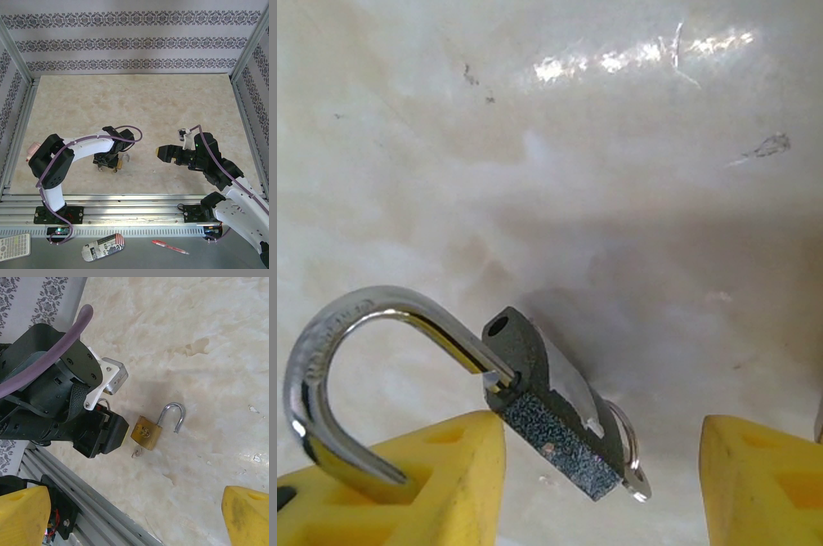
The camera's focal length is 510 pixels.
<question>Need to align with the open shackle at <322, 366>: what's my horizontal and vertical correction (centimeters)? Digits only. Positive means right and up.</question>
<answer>[-3, 3]</answer>
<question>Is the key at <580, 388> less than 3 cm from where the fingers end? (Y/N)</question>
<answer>Y.</answer>
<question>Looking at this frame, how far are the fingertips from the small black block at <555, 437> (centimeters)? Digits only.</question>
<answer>1</answer>
